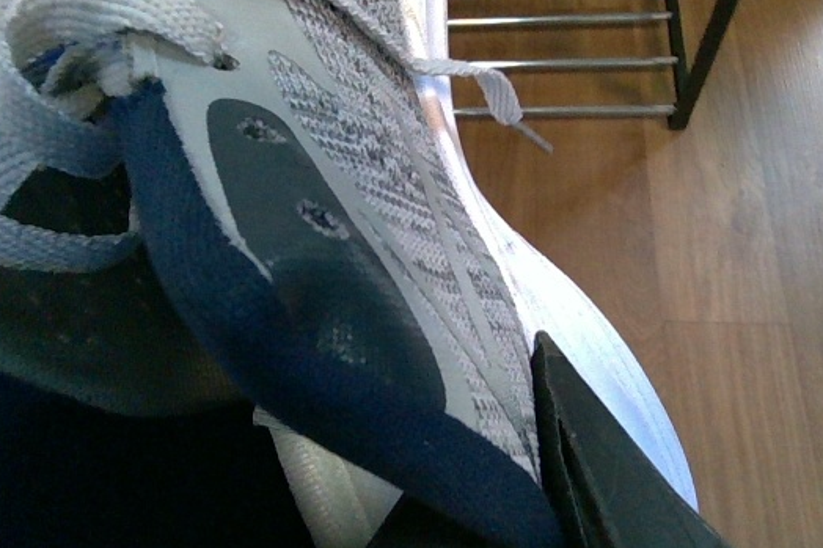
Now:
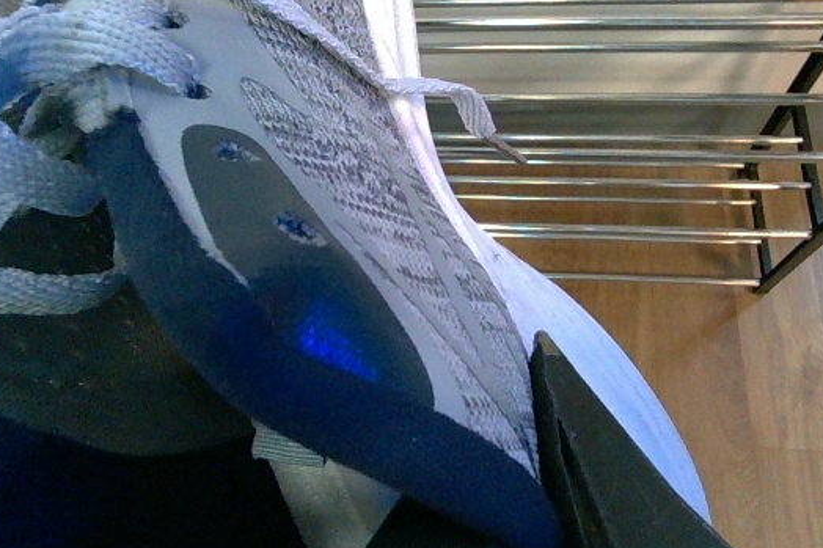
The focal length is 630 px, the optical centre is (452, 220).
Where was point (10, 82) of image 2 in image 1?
moved
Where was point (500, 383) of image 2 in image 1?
moved
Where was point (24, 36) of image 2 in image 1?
moved
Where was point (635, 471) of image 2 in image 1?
on the gripper
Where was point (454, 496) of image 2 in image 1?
on the gripper
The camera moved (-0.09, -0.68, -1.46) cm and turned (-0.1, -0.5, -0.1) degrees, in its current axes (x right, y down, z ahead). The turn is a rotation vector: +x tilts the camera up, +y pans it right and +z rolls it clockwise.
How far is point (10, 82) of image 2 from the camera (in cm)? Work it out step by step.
In image 1: it moved, so can't triangulate
Depth ≈ 6.9 cm
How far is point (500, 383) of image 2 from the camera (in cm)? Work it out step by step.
In image 1: it moved, so can't triangulate
Depth ≈ 7.9 cm
